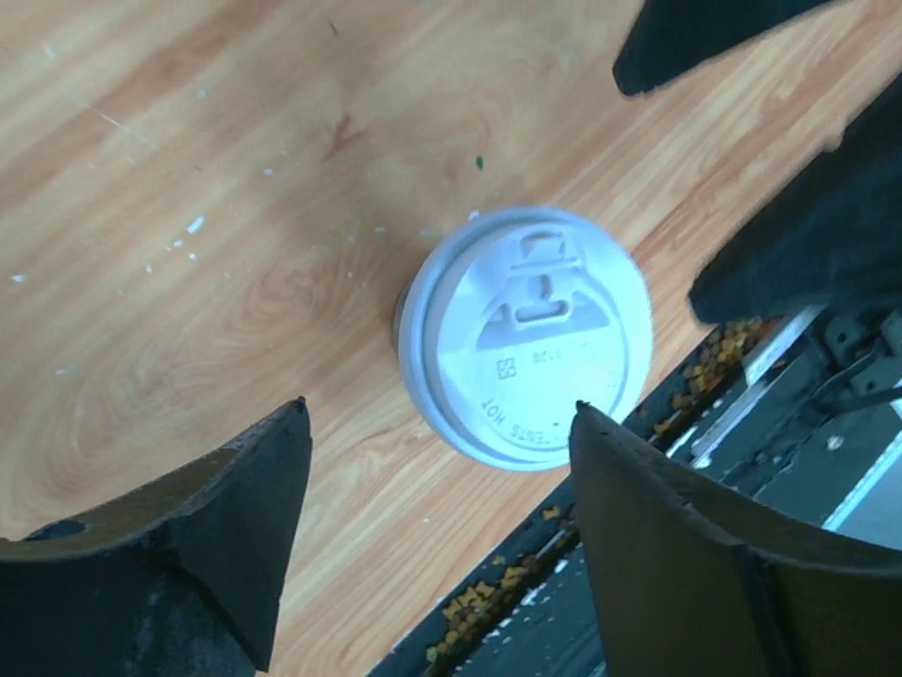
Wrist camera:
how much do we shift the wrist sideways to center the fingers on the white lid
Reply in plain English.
27 mm to the right, roughly.
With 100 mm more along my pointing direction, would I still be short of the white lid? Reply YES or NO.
NO
